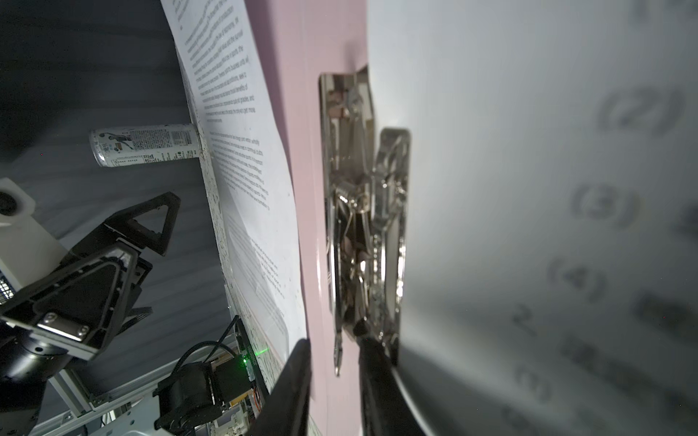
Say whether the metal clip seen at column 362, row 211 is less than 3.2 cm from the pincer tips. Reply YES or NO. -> NO
